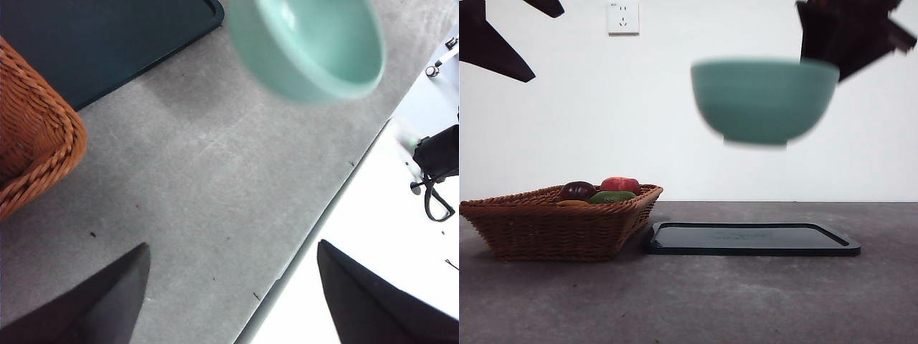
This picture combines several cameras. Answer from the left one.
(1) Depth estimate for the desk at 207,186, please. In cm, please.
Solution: 33.1cm
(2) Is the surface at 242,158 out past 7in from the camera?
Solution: Yes
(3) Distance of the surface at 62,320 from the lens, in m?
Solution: 0.074m
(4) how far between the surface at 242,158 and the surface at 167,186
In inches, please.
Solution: 3.6in
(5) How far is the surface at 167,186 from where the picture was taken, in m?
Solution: 0.314m
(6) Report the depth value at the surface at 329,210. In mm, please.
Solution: 388mm
